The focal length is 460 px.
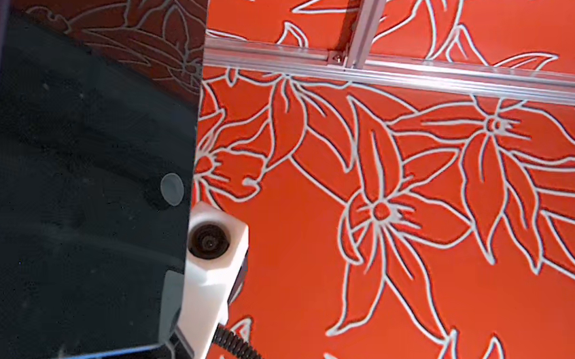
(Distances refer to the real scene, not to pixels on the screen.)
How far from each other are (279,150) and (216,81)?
16.7 centimetres

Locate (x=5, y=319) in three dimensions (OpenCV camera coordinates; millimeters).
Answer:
(-53, 24, 80)

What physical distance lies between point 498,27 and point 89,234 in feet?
2.465

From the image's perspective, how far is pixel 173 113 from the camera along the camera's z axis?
12.7cm

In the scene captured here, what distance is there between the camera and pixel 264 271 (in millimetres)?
711

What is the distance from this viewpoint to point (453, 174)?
77.9cm

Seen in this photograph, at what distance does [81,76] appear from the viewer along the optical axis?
98 millimetres

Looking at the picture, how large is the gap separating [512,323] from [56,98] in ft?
2.463

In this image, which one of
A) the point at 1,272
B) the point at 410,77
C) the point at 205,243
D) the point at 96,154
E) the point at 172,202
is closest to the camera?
the point at 1,272

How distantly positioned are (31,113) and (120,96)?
25mm

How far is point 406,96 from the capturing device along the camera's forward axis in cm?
82.2

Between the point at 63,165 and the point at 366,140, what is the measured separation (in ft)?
2.373

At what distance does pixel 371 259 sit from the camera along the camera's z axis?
2.381ft

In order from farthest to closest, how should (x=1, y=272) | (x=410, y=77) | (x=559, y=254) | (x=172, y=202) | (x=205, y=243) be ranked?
(x=410, y=77), (x=559, y=254), (x=205, y=243), (x=172, y=202), (x=1, y=272)

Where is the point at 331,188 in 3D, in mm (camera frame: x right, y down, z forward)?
(68, 15, 761)

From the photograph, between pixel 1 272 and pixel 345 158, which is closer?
pixel 1 272

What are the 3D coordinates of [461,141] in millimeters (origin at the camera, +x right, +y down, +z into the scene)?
(285, -58, 799)

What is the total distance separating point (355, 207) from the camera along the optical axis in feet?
2.469

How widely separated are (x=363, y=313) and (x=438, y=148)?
288 millimetres

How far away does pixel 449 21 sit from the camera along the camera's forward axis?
2.364ft

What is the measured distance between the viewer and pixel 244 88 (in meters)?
0.814

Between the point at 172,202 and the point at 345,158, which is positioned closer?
the point at 172,202

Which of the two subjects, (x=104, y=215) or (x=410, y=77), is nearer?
(x=104, y=215)
